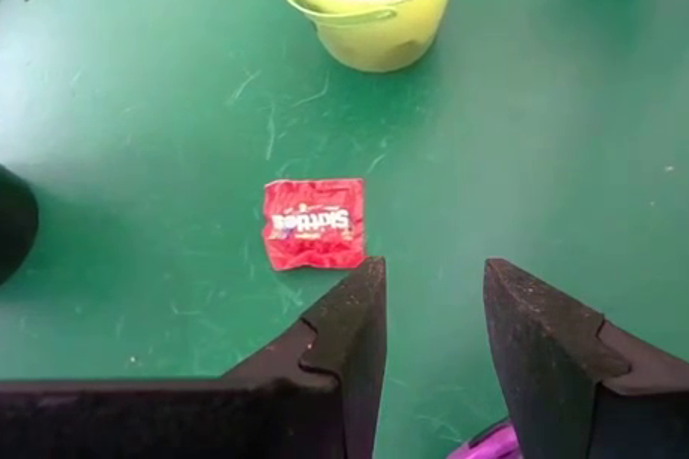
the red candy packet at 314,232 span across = 7.6 centimetres
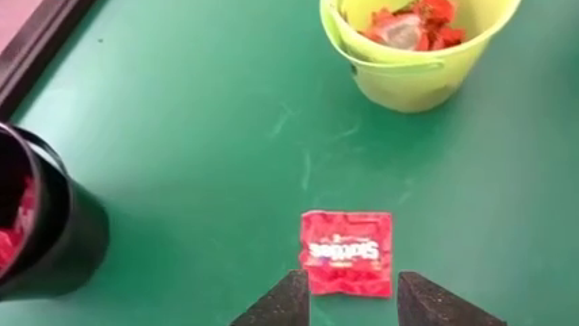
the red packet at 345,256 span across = 7.7 centimetres
